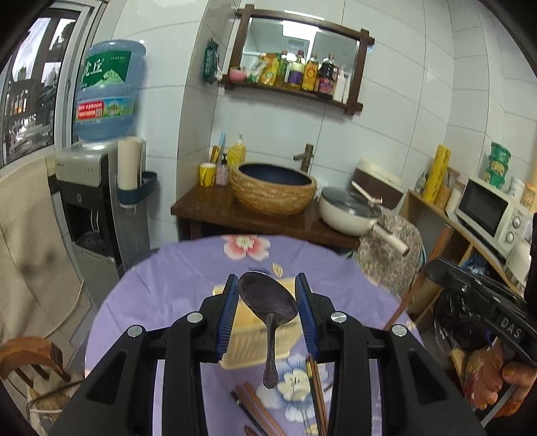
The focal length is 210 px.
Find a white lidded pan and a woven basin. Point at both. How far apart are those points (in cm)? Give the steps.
White lidded pan: pixel (352, 211), depth ≈ 73.4 cm
Woven basin: pixel (274, 187), depth ≈ 73.8 cm
Offset across the image ≈ 31.1 cm
Depth offset = 73.8 − 73.4 = 0.4 cm
Straight-line distance = √(offset across the image² + depth offset²) = √(31.1² + 0.4²) = 31.1 cm
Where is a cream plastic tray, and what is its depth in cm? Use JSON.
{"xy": [244, 349], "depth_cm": 25.8}
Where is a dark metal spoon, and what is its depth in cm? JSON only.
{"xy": [268, 308], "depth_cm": 11.2}
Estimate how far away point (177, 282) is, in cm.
43.0
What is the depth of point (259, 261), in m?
0.571
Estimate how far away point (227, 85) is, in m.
0.887
